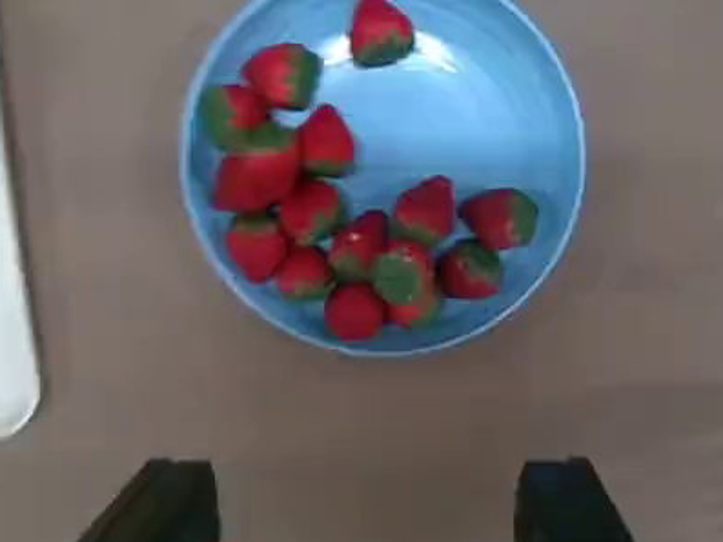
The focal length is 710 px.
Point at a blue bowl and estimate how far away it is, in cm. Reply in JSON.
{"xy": [478, 110], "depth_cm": 36.1}
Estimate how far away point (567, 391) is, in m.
0.414
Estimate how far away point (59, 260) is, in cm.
38.0
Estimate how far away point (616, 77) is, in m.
0.363
